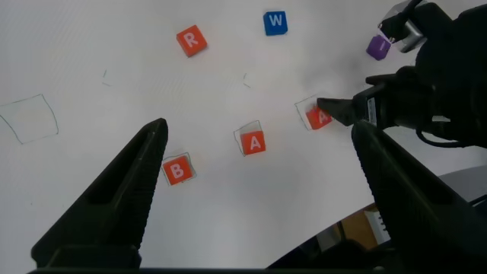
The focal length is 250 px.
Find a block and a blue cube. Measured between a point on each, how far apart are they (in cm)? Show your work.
Block: at (190, 37), depth: about 32.0 cm
Blue cube: at (275, 17), depth: about 35.3 cm
Gap in the image plane: about 12.3 cm
Depth gap = 35.3 - 32.0 = 3.3 cm
Total distance = sqrt(gap in the image plane^2 + depth gap^2) = sqrt(12.3^2 + 3.3^2) = 12.7 cm
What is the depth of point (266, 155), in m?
0.367
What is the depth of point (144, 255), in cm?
32.0
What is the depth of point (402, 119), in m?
0.272
